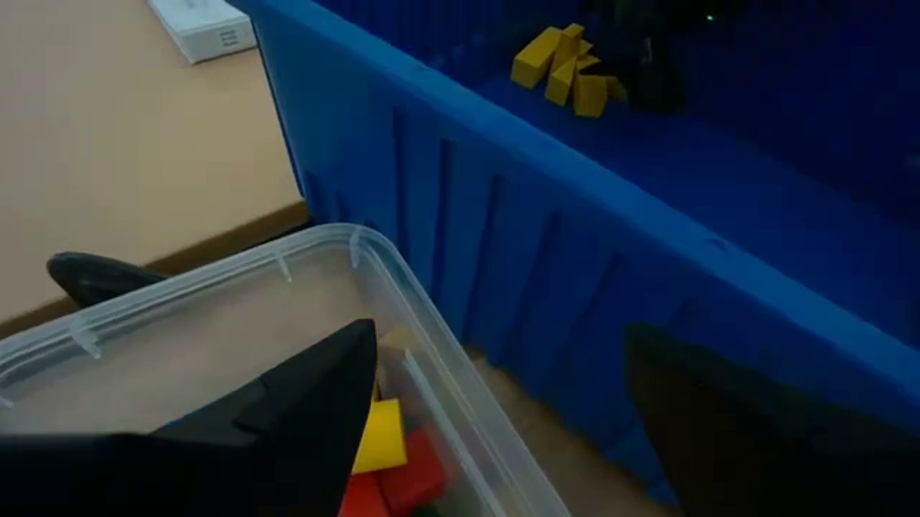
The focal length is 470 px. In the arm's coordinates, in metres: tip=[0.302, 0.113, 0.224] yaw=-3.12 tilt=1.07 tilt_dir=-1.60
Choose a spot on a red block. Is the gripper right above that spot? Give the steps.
Red block: at (417, 477)
Going straight down, the gripper lands at: (464, 483)
Offset right in the picture ≈ -0.020 m
Offset up in the picture ≈ 0.013 m
Picture right, in the arm's axes = (cos(yaw), sin(yaw)) = (cos(-3.12), sin(-3.12)) = (-1.000, -0.022)
Picture up, in the arm's axes = (-sin(yaw), cos(yaw)) = (0.022, -1.000)
Move = offset right × picture right + offset up × picture up = -0.020 × (-1.000, -0.022) + 0.013 × (0.022, -1.000) = (0.020, -0.013) m
Target = tip + move = (0.302, 0.113) + (0.020, -0.013) = (0.322, 0.100) m
Distance to move = √(0.020² + (-0.013)²) = 0.024 m
Lined up (within 0.02 m)? 0.024 ≥ 0.02, so no
